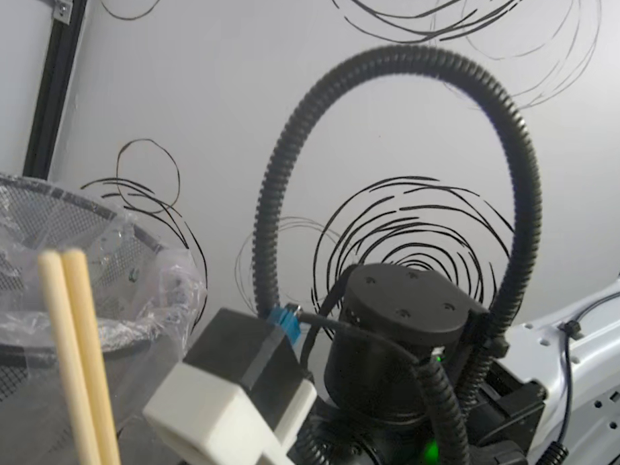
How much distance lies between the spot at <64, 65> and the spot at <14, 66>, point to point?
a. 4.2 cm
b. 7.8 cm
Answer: b.
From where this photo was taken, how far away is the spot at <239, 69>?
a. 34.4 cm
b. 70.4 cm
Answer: b.
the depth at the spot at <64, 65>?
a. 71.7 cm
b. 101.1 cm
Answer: a.
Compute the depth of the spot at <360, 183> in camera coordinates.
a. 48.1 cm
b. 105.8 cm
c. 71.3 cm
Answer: c.
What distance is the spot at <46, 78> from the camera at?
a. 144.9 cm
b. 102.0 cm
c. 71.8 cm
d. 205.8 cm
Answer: c.
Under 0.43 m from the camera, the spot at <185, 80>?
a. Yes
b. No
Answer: b.
